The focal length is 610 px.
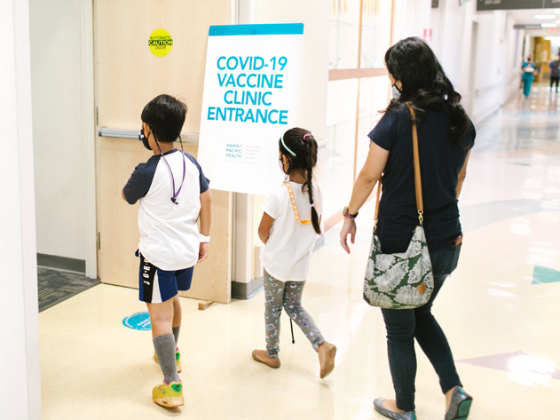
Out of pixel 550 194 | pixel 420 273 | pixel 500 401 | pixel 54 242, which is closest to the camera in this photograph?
pixel 420 273

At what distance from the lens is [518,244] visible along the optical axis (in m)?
5.12

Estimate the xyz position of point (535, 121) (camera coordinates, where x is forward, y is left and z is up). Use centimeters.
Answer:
(1529, -644, 224)

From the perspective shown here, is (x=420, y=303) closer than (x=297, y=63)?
Yes

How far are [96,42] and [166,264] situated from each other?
189cm

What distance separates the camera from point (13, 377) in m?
2.24

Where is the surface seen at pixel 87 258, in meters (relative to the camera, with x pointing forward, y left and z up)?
(4.09, 1.28, -0.33)

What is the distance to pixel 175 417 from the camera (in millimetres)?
2509

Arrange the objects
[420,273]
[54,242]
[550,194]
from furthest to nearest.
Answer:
[550,194]
[54,242]
[420,273]

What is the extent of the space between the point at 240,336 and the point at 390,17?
4.99 meters

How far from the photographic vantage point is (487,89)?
16.2 metres

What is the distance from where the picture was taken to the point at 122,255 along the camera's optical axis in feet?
12.9

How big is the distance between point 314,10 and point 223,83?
3.61ft

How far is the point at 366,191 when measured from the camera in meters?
2.25

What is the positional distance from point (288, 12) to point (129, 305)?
218 cm

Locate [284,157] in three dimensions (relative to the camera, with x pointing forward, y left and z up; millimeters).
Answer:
(2689, -20, 230)

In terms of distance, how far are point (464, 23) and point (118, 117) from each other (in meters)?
10.2

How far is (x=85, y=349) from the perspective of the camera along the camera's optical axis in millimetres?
3131

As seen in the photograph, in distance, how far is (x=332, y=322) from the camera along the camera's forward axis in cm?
353

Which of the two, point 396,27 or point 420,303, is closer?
point 420,303

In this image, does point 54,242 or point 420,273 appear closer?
point 420,273

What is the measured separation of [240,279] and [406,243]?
69.6 inches

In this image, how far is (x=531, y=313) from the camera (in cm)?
369
